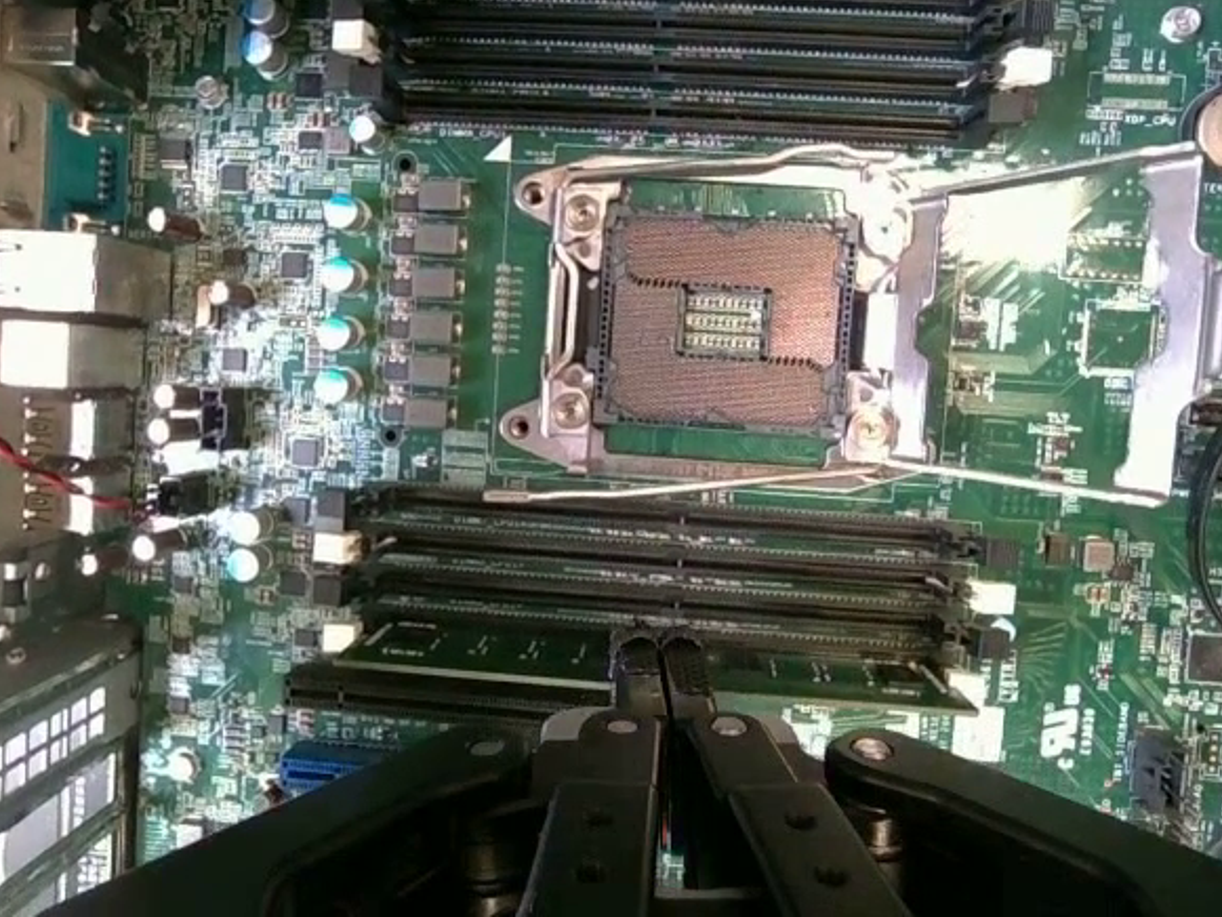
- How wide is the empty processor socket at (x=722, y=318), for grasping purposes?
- ~5.7 cm.
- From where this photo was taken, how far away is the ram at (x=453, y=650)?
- ~18.3 cm.
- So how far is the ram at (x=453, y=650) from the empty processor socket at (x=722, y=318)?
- ~9.8 cm.
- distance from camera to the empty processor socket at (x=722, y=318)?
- ~19.6 cm.
